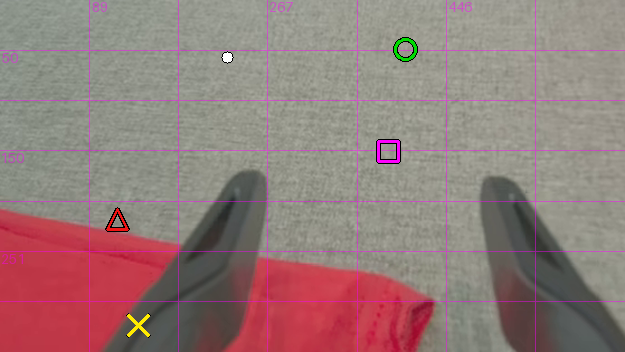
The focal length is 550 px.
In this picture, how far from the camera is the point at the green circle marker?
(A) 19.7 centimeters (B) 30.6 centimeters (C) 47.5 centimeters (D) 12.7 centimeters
(A)
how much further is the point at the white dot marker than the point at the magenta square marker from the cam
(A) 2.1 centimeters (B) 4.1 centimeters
(B)
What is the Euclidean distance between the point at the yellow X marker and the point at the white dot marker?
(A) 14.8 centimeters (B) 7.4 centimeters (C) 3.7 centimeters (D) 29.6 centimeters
(A)
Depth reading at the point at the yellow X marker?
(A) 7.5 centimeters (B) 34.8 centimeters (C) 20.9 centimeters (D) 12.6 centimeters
(A)
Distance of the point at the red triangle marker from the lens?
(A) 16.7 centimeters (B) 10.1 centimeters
(A)
